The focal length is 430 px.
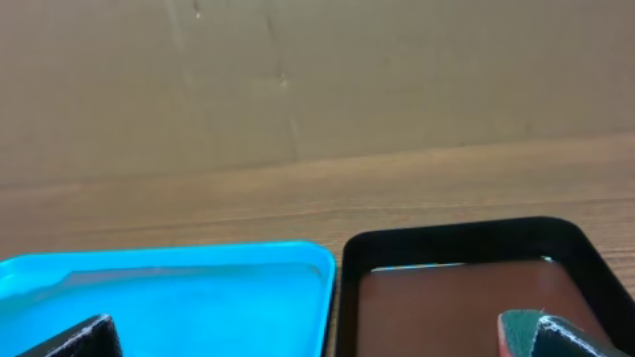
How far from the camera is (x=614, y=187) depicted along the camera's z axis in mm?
447

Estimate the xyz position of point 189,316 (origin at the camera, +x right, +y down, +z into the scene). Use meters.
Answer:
(-0.113, 0.123, 0.382)

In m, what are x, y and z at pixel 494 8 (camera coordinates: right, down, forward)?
(0.220, -0.211, 0.529)

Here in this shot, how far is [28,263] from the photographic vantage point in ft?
1.623

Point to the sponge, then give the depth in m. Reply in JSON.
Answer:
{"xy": [516, 341], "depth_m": 0.278}

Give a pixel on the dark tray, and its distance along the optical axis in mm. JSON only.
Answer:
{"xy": [473, 231], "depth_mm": 363}

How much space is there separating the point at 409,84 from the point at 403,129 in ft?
0.213

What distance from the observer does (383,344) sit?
1.031 feet

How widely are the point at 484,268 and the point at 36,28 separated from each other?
27.26 inches

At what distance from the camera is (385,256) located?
15.14 inches

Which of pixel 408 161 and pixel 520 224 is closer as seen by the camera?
pixel 520 224

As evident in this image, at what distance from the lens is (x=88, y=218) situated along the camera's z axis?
1.985 feet

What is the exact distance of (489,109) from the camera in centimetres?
58.1

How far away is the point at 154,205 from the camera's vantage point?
0.609 metres

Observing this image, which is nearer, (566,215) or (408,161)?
(566,215)

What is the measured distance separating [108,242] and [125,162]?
0.217 meters

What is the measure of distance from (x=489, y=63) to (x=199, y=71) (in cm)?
40.0

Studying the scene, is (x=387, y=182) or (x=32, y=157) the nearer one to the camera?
(x=387, y=182)

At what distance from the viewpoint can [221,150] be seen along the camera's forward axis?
2.219 feet
